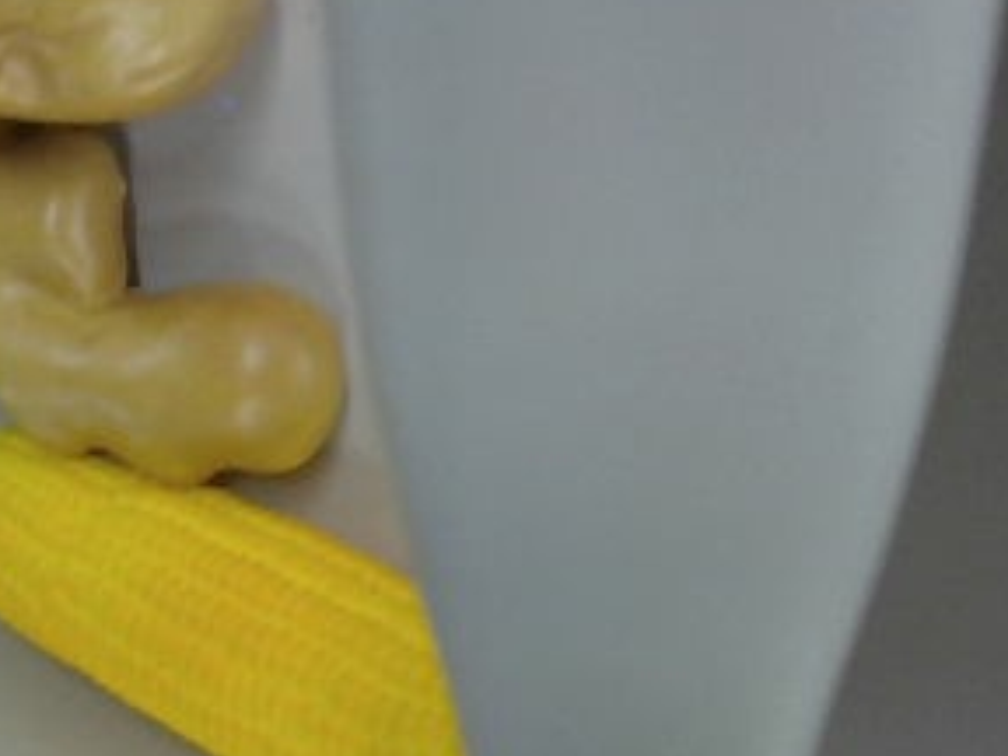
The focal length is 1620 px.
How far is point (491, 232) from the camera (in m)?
0.138
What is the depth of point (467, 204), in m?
0.138
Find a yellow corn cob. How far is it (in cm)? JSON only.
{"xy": [211, 610], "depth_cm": 31.5}
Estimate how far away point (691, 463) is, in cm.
14.0
